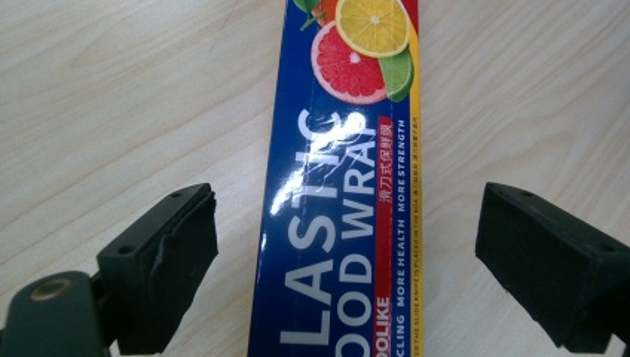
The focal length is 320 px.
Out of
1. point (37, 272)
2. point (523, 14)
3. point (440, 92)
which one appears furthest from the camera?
point (523, 14)

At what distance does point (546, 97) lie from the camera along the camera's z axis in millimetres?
188

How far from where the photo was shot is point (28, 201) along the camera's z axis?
0.431 ft

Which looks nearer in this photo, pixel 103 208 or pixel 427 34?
pixel 103 208

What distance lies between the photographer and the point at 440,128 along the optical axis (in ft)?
0.56

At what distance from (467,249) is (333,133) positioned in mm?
102

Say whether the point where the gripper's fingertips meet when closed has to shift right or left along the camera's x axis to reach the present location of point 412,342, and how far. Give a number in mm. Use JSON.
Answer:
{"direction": "right", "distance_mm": 18}

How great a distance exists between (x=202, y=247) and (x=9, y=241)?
10.0 centimetres

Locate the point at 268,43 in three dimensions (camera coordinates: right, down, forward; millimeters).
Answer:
(-24, -69, 165)

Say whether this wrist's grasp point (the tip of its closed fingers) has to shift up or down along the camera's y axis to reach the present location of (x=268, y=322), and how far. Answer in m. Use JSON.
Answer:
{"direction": "down", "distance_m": 0.032}

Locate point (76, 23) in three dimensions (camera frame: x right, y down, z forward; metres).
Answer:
(-0.113, -0.073, 0.151)

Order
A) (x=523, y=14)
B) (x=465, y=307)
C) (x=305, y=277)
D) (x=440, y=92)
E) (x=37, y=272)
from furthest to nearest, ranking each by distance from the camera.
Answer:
(x=523, y=14), (x=440, y=92), (x=465, y=307), (x=37, y=272), (x=305, y=277)

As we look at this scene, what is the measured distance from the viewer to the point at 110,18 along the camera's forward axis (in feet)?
0.51

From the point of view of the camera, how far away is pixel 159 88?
0.495 feet

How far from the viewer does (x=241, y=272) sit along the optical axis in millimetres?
139

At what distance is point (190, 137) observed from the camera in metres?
0.15

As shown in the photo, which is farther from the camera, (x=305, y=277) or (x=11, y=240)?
(x=11, y=240)

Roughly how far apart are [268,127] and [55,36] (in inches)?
4.16

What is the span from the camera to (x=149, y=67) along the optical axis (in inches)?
5.99

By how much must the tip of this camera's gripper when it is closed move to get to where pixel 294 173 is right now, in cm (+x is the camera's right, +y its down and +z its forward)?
(-1.6, -0.9, -1.5)

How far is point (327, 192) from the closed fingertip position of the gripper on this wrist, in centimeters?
1.7

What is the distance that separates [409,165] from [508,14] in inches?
6.34

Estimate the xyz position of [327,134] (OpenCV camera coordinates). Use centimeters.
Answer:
(0.4, -1.4, 10.3)

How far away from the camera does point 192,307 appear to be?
133 mm

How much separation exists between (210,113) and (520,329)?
0.593ft

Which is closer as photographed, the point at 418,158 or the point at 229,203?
the point at 418,158

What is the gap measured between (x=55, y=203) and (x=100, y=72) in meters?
0.06
